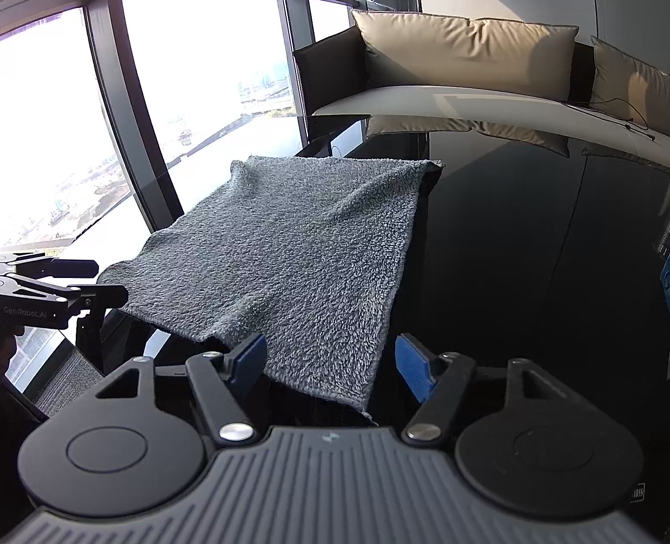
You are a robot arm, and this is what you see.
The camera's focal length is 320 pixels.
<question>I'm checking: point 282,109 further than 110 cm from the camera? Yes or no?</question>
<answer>yes</answer>
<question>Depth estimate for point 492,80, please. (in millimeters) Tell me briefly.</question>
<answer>From the lens, point 492,80 is about 1009 mm away.</answer>
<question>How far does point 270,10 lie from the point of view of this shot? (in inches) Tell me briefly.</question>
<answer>Point 270,10 sits 64.0 in from the camera.</answer>
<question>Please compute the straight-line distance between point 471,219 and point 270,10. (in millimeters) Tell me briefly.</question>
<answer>In the real scene, point 471,219 and point 270,10 are separated by 2290 mm, point to point.</answer>
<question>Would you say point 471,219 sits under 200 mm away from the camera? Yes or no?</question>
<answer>no</answer>
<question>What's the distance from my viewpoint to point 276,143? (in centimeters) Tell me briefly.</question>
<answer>From the viewpoint of this photo, point 276,143 is 50.7 cm away.</answer>
